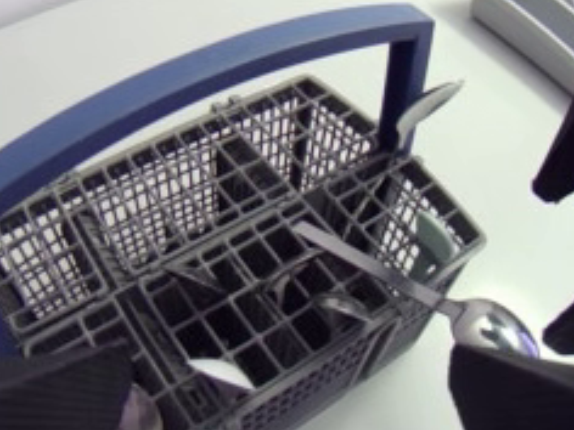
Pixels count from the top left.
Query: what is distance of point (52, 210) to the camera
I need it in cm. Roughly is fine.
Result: 26
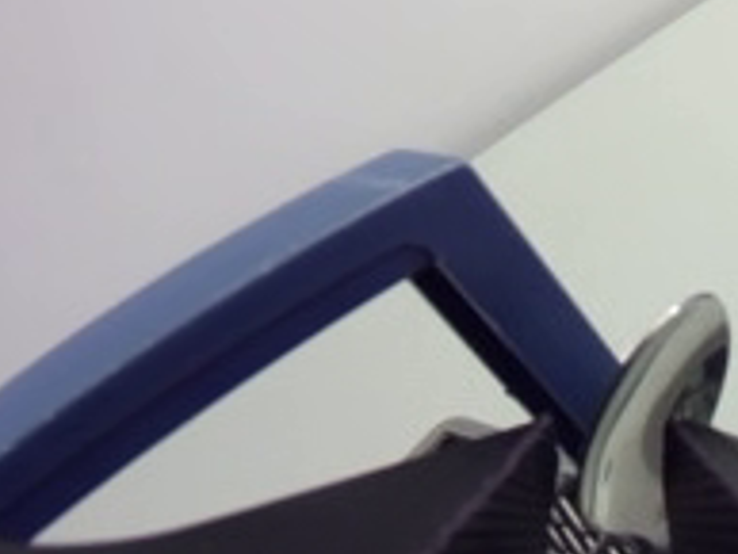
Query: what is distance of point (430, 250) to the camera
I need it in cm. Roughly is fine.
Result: 10
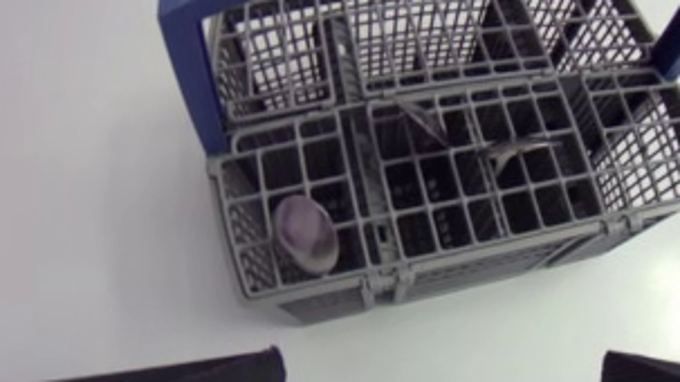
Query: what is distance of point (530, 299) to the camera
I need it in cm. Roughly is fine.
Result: 29
